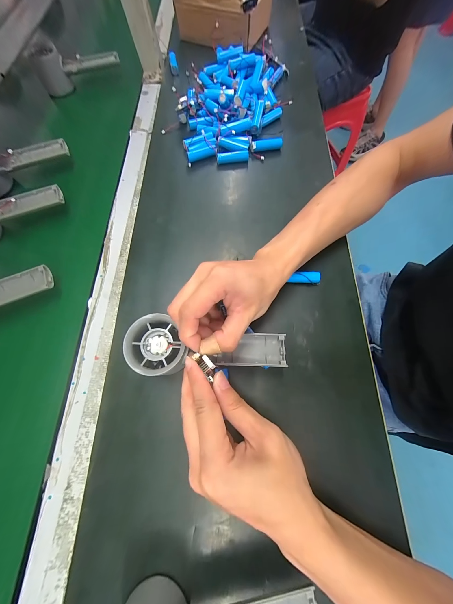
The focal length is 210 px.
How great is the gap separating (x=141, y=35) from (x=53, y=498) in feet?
2.26

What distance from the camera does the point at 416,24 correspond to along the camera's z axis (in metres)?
0.88

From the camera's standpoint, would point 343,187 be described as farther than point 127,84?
No

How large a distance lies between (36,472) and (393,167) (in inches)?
77.41

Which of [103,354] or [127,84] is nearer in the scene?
[103,354]

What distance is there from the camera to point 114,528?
19.6cm

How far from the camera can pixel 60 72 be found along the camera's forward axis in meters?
0.40

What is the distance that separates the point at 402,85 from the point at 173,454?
5.907 ft

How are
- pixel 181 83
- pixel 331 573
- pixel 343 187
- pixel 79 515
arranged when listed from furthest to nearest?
pixel 181 83, pixel 343 187, pixel 79 515, pixel 331 573

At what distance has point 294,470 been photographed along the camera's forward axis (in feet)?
0.49

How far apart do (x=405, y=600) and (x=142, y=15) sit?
29.86 inches

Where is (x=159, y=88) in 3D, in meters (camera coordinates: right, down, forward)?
(-0.130, -0.414, 0.411)

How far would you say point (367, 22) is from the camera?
24.80 inches

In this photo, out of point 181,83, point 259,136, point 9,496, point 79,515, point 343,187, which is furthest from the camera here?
point 9,496

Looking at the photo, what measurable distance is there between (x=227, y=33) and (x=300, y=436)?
0.76 meters

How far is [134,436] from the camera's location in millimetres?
223

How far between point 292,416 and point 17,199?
0.50 metres

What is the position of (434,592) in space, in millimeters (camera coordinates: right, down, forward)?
(150, 209, 153)

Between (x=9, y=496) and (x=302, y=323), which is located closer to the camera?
(x=302, y=323)

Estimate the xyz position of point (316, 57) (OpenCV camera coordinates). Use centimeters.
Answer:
(29.5, -79.9, 69.4)

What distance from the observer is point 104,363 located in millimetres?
247

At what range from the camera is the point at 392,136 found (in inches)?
72.71

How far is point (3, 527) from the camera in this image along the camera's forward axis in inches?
40.62
